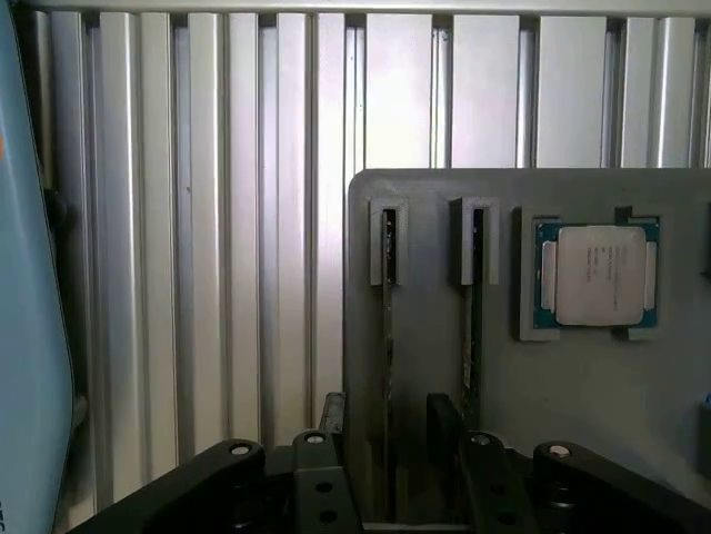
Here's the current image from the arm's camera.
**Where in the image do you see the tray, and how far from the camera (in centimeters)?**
(x=428, y=322), 19.8 cm

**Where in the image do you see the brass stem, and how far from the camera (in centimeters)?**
I'd need a view that shows the brass stem, and this one doesn't.

